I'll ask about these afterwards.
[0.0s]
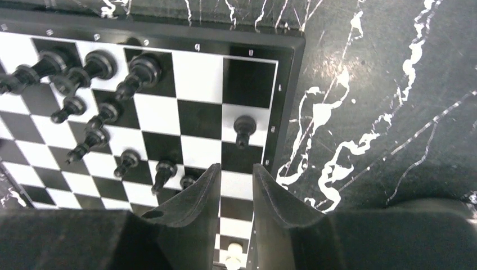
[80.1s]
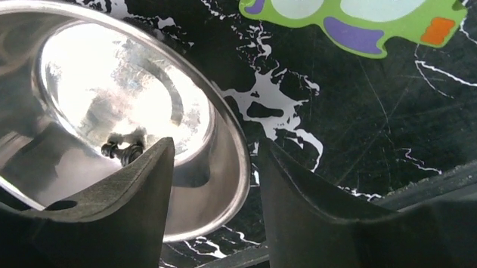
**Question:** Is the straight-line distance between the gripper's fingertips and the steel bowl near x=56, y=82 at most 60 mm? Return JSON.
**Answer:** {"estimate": false}

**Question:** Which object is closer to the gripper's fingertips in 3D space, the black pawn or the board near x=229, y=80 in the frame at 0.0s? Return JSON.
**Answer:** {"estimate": "board"}

